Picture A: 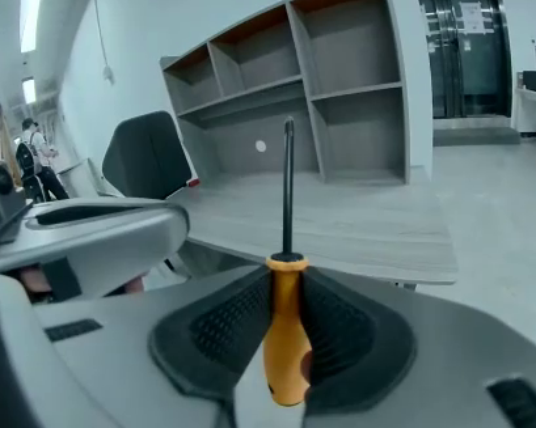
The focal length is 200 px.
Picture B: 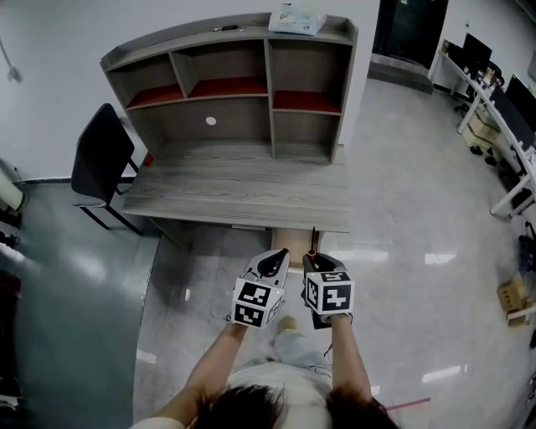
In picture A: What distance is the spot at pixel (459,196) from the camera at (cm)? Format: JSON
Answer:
{"estimate_cm": 121.5}
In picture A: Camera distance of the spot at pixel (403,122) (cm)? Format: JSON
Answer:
{"estimate_cm": 42.0}
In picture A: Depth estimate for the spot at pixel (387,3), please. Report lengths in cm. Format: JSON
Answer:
{"estimate_cm": 24.9}
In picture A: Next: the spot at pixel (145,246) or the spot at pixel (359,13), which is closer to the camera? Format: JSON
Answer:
{"estimate": "spot at pixel (145,246)"}
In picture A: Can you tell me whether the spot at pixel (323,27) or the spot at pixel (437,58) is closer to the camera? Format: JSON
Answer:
{"estimate": "spot at pixel (323,27)"}
